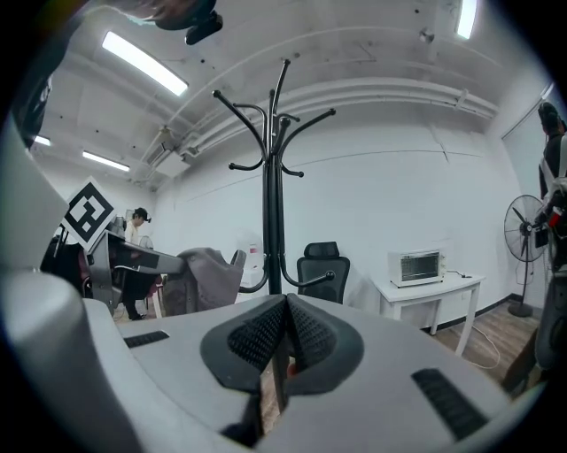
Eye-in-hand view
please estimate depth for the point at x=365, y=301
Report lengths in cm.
122 cm
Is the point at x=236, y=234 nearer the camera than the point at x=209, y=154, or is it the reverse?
the point at x=236, y=234
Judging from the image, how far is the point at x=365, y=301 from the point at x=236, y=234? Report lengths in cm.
170 cm
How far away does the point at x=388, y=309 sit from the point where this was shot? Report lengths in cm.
107 cm
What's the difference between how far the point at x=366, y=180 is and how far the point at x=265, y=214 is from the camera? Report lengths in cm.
103 cm
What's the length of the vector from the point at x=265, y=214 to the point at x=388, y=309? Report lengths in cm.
161 cm
